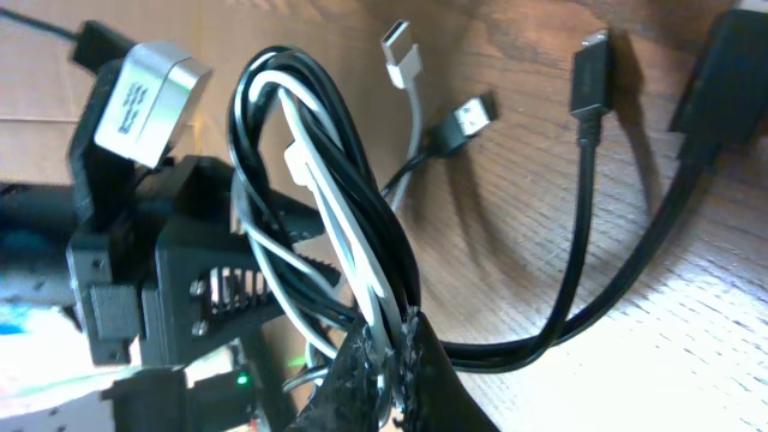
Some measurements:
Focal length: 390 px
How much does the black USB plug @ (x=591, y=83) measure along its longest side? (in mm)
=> 35 mm.
